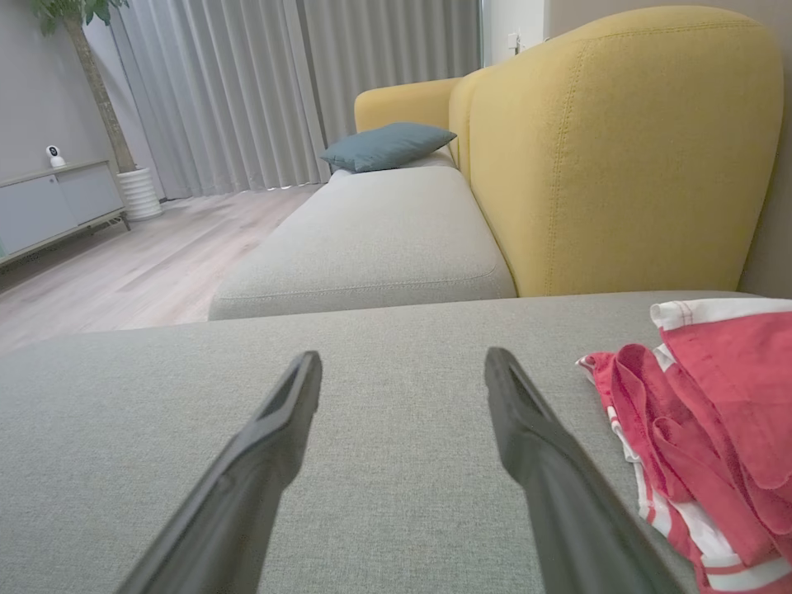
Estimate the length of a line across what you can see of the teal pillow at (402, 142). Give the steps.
Actual size ≈ 52.9 cm
Endpoints: (331, 163), (446, 130)
Size in pixels = √((446 - 331)² + (163 - 130)²) = 120 px
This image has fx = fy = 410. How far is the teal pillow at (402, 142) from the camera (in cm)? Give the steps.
Distance = focal length × actual size / size in pixels = 410 × 52.9 / 120 = 180.7 cm
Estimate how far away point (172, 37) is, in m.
3.25
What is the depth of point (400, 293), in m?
0.68
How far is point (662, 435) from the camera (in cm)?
24.5
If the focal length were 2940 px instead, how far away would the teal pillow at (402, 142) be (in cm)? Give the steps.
Distance = focal length × actual size / size in pixels = 2940 × 52.9 / 120 = 1296.0 cm
